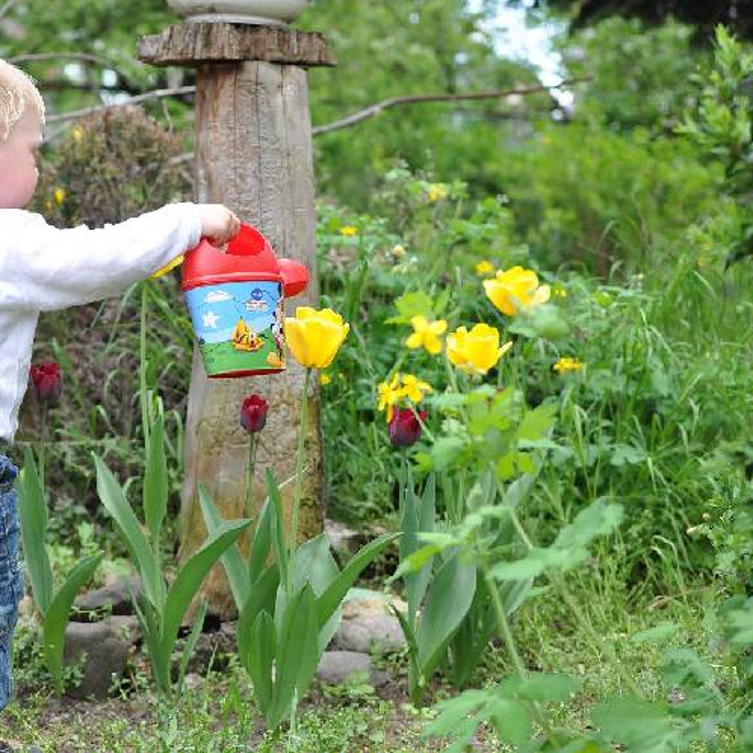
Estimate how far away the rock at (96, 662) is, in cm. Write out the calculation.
Edges: (104, 618), (104, 699)
Real span ≈ 18.1 cm
Apparent span = 699 - 618 = 81 px
Focal length ≈ 1400 px
Depth = focal length × real span / apparent span = 1400 × 18.1 / 81 = 312.8 cm
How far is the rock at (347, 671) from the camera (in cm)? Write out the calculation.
Edges: (316, 669), (387, 673)
Real span ≈ 16.1 cm
Apparent span = √((387 - 316)² + (673 - 669)²) = 71 px
Depth = focal length × real span / apparent span = 1400 × 16.1 / 71 = 317.5 cm
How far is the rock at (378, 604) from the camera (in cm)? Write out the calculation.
Edges: (342, 604), (407, 604)
Real span ≈ 16.1 cm
Apparent span = 407 - 342 = 65 px
Depth = focal length × real span / apparent span = 1400 × 16.1 / 65 = 346.8 cm
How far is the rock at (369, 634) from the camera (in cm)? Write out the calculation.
Edges: (332, 641), (406, 641)
Real span ≈ 18.0 cm
Apparent span = 406 - 332 = 74 px
Depth = focal length × real span / apparent span = 1400 × 18.0 / 74 = 340.5 cm
